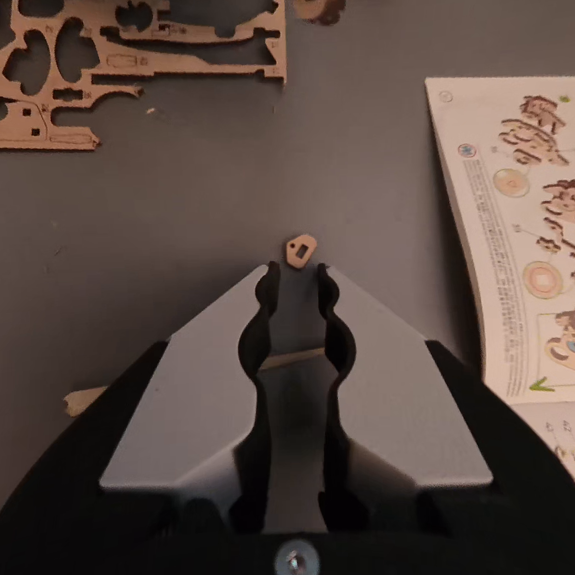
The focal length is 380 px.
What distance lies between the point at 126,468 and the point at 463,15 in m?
0.242

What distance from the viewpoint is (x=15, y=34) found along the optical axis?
0.580 feet

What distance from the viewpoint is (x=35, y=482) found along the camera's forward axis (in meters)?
0.065

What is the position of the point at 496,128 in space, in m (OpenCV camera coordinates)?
(0.096, -0.072, 0.172)

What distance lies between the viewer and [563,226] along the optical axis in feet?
0.490

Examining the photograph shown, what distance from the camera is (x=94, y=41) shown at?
0.178 meters

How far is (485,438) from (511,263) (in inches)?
3.82

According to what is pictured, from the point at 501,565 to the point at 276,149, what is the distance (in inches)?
6.38

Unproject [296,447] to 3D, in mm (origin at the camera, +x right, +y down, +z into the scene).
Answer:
(4, 59, 139)

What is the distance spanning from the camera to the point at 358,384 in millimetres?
81

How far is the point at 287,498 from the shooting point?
13.5cm

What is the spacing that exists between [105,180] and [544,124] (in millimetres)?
198

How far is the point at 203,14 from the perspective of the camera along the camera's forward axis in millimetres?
190

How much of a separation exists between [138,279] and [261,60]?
11.8cm

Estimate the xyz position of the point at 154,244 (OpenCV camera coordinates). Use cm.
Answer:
(-5.4, -1.7, 16.1)

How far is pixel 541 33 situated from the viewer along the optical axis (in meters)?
0.192

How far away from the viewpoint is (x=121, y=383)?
0.276 feet
